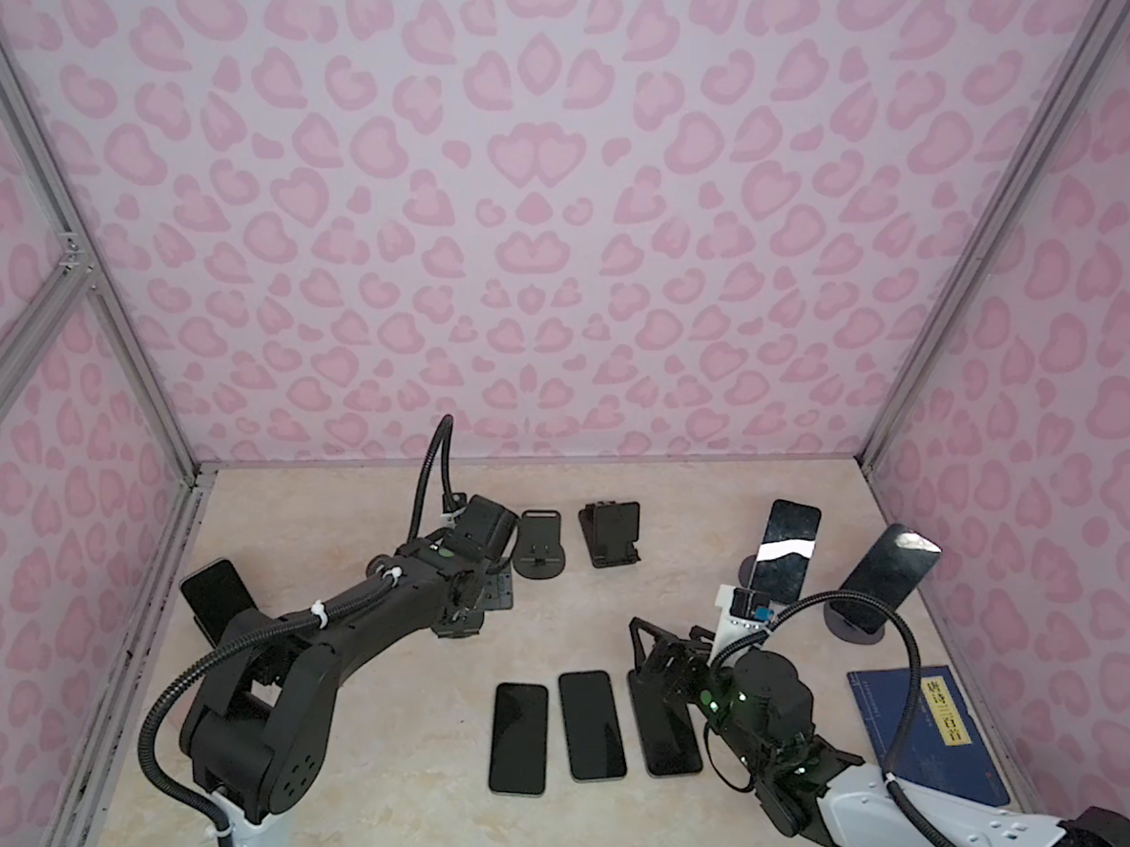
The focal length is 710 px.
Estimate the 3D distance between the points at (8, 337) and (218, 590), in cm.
37.1
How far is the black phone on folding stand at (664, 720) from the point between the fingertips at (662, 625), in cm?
22.9
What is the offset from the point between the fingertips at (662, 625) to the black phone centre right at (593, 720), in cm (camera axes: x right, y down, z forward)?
-7.5, 13.4, 6.6
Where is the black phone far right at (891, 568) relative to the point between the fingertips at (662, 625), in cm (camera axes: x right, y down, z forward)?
32.1, -6.3, 8.0
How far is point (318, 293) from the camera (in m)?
1.018
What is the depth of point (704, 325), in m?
1.068
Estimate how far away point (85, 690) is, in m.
0.978
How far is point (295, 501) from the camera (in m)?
1.196
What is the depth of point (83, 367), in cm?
97.2
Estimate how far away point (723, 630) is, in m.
0.760
